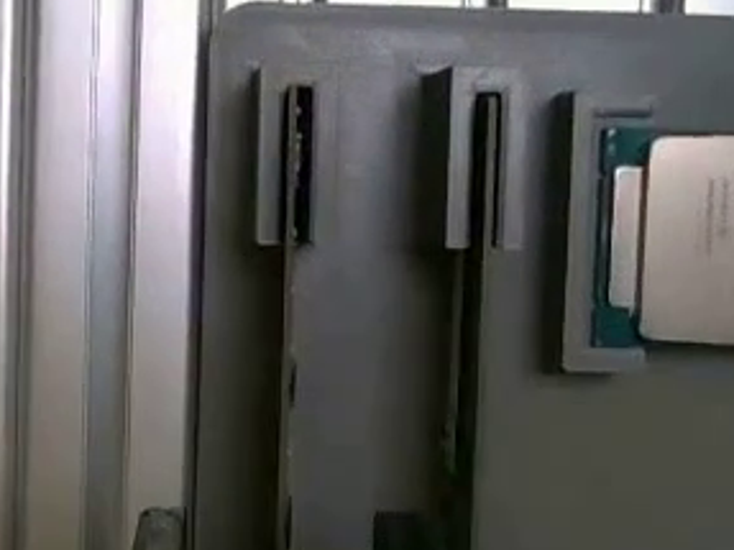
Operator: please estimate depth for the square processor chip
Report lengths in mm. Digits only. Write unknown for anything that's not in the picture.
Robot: 216
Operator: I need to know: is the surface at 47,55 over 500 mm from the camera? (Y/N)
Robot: N
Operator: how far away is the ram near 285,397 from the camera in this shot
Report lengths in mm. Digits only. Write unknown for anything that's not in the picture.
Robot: 197
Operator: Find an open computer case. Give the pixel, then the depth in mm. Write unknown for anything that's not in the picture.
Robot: unknown
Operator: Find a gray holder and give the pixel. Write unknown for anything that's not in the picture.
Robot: 714,500
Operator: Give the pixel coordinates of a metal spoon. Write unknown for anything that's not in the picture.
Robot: unknown
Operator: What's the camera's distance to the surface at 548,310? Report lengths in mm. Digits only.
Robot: 225
